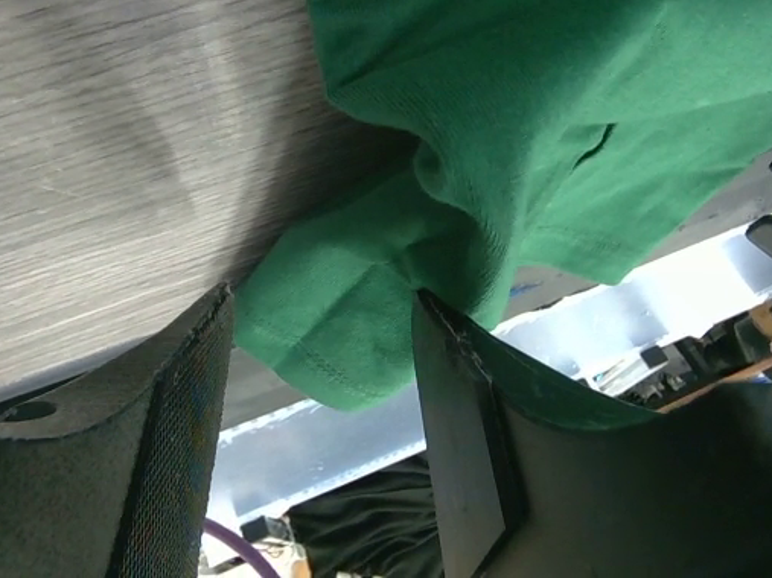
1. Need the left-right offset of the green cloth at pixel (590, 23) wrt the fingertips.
From here, 4.3 cm right.
